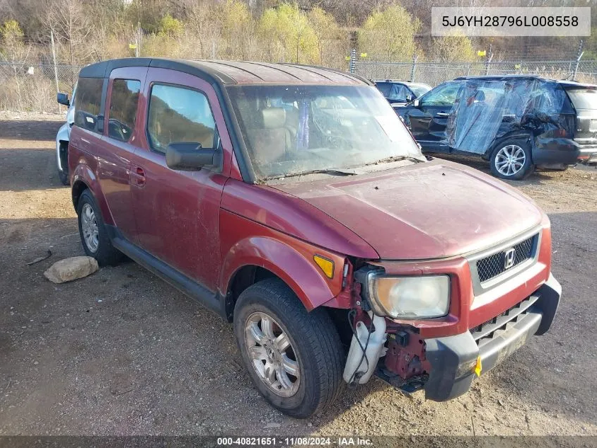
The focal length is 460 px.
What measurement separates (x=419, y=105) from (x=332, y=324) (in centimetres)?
899

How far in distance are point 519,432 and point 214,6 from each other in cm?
3483

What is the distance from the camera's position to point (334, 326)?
2453 mm

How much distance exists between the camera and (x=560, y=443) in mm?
2579

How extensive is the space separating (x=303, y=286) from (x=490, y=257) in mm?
989

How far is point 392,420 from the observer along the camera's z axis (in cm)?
274

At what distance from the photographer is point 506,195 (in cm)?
299

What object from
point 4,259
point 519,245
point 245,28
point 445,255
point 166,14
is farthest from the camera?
point 166,14

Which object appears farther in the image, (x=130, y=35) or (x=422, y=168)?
(x=130, y=35)

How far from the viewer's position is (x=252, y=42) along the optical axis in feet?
79.2

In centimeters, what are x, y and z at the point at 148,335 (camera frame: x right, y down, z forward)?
(-118, 87, 361)

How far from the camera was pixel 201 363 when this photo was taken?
10.7 feet

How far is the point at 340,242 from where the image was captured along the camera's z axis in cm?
222

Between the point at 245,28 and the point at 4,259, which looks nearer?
the point at 4,259

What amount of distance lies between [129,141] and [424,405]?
2.98 m

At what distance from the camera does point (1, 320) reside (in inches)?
149

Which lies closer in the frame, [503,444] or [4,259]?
[503,444]

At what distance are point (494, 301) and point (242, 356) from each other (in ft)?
5.13

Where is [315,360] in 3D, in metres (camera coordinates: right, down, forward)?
(0.09, 0.71, 2.38)

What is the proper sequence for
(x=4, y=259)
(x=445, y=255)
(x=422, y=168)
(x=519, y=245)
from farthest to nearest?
(x=4, y=259) > (x=422, y=168) > (x=519, y=245) > (x=445, y=255)

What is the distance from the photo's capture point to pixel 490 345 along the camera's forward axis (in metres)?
2.41

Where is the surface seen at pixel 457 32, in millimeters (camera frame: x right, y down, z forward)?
(10998, -13272, 31727)

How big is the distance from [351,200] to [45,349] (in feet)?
8.44
